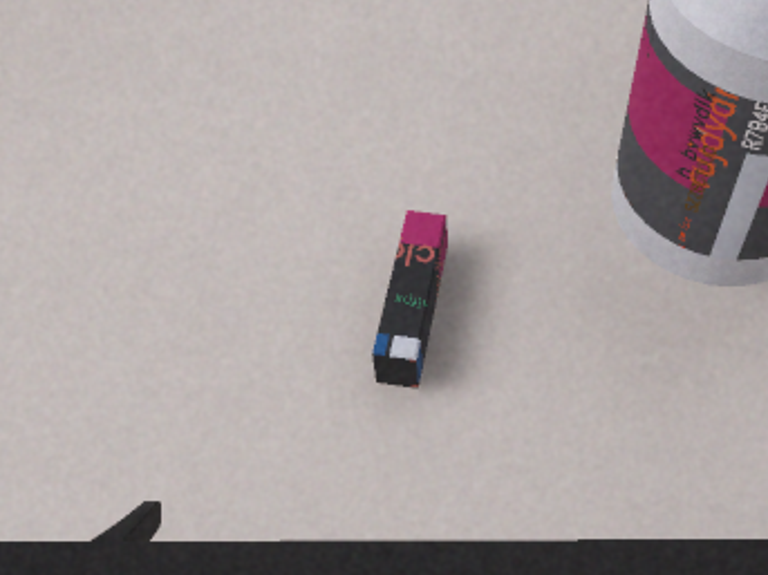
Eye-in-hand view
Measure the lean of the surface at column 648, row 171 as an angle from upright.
0 degrees.
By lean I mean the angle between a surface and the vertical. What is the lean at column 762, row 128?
0 degrees.
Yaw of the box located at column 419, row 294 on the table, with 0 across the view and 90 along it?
78 degrees.
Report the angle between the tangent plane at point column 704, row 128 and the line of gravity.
0 degrees.
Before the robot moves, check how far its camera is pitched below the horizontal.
57 degrees.
